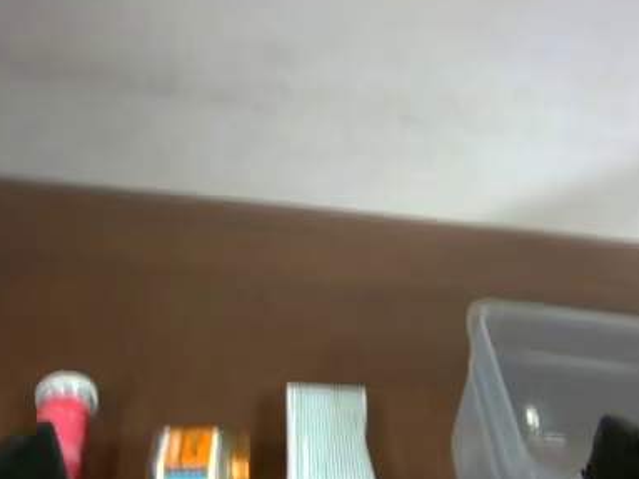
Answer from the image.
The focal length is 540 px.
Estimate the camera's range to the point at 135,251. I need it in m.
Estimated at 0.518 meters.
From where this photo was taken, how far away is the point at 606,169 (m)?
Roughly 0.618 meters from the viewpoint.
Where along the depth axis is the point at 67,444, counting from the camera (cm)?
Roughly 28.4 centimeters from the viewpoint.
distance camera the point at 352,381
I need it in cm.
It's roughly 39.1 centimeters from the lens.
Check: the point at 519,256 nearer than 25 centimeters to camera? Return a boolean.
false
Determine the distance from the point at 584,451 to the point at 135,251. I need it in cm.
Looks like 41.0 centimeters.
